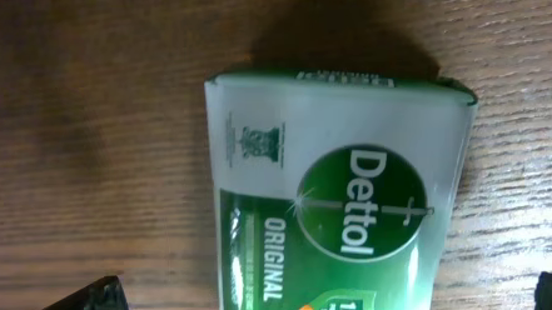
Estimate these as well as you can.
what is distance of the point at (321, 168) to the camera approx. 8.5 centimetres
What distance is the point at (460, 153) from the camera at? approx. 8.2 centimetres
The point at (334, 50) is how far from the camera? approx. 10.3 centimetres
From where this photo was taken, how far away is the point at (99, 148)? approx. 12.4 centimetres
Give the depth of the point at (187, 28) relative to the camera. approx. 10.7 centimetres
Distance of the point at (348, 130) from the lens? approx. 8.2 centimetres
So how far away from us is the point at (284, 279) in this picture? approx. 9.7 centimetres
